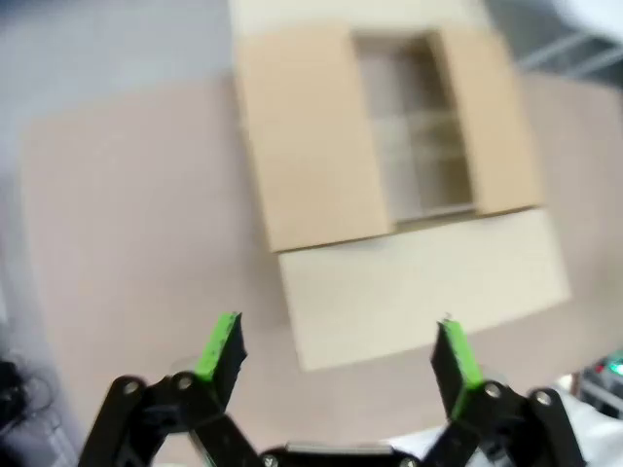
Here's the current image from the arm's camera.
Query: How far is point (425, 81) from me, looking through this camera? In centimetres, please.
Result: 47.7 centimeters
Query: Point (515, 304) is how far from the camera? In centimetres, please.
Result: 38.8 centimeters
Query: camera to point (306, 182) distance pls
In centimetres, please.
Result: 36.2 centimeters
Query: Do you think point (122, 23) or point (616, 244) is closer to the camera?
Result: point (616, 244)
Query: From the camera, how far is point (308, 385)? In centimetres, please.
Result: 49.2 centimeters
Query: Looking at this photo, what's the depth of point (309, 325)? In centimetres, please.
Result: 36.8 centimeters
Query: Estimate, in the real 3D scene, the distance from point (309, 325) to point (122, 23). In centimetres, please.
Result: 141.8 centimeters
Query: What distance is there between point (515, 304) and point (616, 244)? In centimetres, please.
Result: 41.9 centimeters
